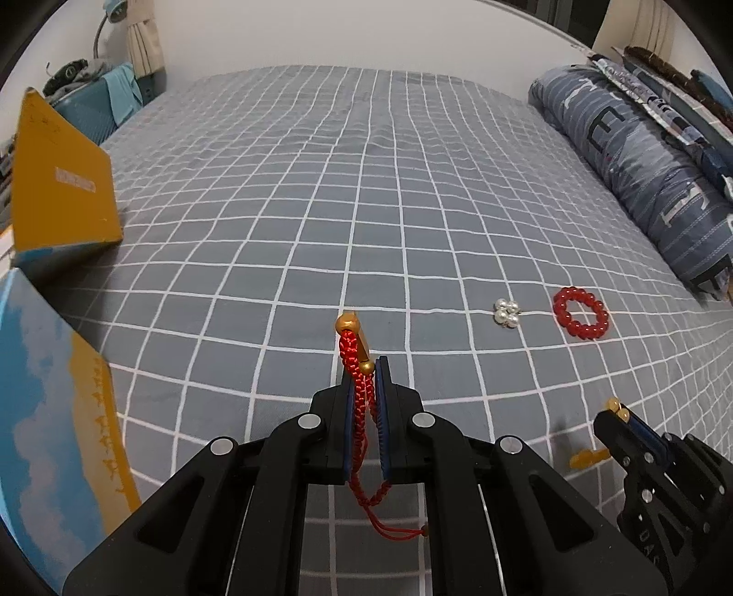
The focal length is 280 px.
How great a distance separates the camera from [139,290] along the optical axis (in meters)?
0.198

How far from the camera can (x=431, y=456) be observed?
6.5 cm

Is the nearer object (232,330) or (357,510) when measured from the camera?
(357,510)

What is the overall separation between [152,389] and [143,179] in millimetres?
411

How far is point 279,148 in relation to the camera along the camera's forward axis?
403 mm

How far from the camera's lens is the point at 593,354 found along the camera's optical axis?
19.8cm

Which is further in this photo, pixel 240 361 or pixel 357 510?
pixel 240 361

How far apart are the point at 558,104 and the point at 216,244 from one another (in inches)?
41.03

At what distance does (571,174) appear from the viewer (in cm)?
50.3

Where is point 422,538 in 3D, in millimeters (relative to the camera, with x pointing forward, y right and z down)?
(116, 33, 136)

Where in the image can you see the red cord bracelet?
(355, 349)

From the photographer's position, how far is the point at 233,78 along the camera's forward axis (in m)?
0.643

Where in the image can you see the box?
[64,184]

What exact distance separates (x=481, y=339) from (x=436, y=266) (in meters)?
0.082

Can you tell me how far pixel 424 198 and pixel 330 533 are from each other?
34.3 cm

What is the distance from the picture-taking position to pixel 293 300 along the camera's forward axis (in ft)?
0.691

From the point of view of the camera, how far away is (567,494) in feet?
0.137

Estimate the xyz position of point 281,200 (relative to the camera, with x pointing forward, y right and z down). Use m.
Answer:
(0.299, -0.095, -0.115)

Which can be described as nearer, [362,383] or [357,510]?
[362,383]
